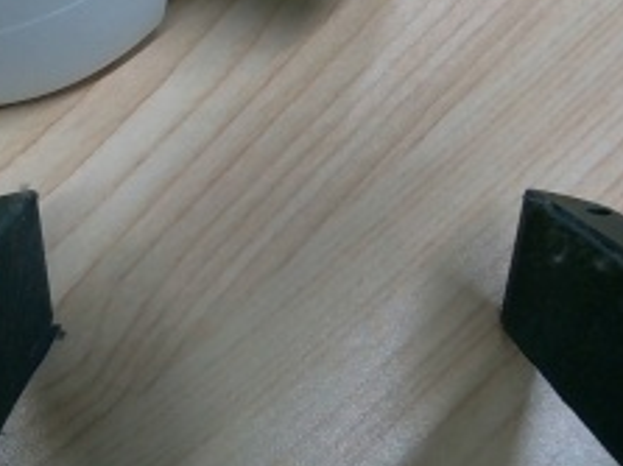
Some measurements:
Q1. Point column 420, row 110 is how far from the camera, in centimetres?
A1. 12.5 centimetres

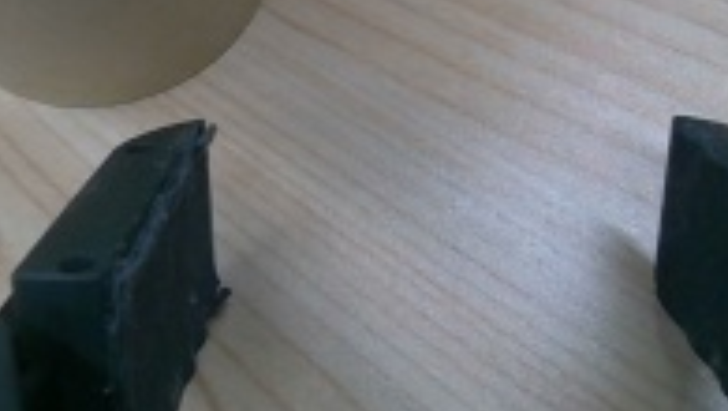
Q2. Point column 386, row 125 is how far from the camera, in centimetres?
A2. 12.0 centimetres

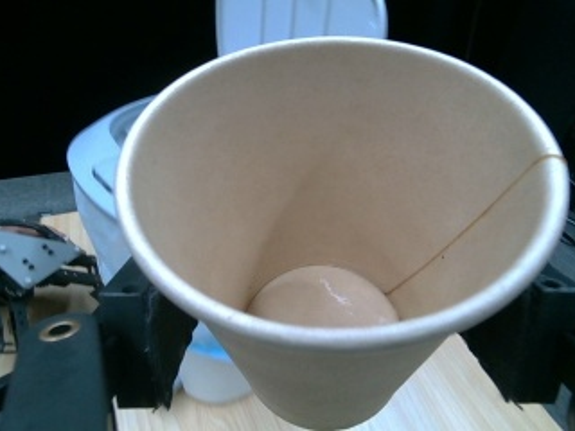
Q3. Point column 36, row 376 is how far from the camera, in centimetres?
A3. 5.6 centimetres

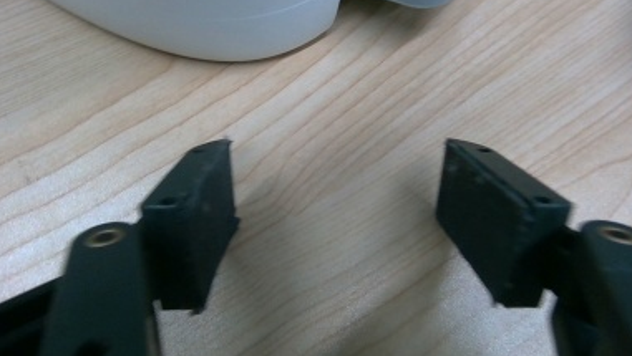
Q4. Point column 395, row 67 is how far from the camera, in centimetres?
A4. 13.2 centimetres

